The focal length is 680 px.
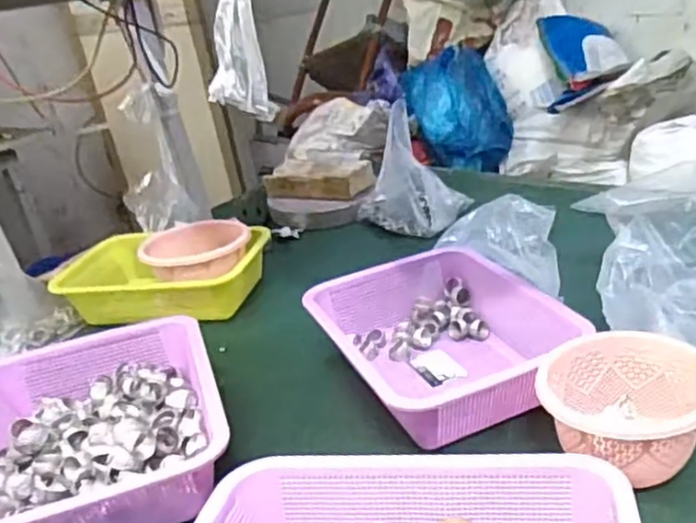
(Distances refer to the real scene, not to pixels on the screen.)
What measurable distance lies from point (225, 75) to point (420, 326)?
38.0cm

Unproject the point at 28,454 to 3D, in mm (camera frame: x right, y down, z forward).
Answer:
(-275, 172, 629)

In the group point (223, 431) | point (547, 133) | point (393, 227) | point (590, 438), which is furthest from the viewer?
point (547, 133)

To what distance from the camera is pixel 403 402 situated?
1.940 feet

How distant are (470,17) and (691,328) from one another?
1604 millimetres

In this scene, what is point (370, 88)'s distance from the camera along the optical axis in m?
1.99

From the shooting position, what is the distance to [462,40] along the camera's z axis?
2.06m

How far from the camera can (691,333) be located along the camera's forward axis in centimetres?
64.2

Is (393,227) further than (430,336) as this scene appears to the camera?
Yes

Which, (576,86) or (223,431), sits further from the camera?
(576,86)

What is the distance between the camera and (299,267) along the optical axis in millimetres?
1096

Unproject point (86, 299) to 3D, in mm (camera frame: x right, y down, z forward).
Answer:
(-355, 58, 1014)

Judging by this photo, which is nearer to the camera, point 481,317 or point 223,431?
point 223,431

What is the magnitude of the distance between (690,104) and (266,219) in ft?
3.80

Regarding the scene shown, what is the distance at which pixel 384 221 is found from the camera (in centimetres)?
112.8

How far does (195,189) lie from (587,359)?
0.76 m

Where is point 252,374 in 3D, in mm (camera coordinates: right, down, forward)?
(-108, 135, 814)

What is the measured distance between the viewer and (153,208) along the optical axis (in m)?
1.13

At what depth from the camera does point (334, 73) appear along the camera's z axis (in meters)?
2.28

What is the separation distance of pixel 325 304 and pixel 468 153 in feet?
3.90

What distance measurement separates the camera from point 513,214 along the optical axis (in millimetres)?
989

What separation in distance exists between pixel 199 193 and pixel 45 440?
0.60m

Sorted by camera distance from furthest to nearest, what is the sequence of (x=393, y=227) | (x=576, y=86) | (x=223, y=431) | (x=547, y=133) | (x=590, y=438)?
(x=547, y=133) > (x=576, y=86) > (x=393, y=227) > (x=223, y=431) > (x=590, y=438)
